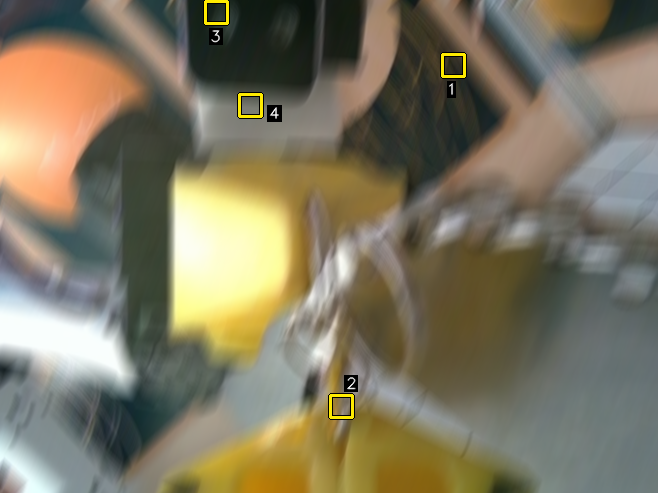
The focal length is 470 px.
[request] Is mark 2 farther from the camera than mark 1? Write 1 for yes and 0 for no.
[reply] 0
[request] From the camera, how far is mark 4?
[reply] 15.5 cm
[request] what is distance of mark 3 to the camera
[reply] 14.1 cm
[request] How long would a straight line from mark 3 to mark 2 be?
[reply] 12.0 cm
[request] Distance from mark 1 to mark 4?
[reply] 63.0 cm
